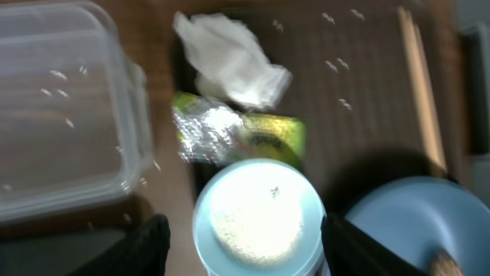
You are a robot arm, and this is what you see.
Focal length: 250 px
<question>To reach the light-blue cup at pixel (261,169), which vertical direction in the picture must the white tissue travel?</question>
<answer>down</answer>
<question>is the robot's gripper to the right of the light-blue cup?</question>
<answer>no</answer>
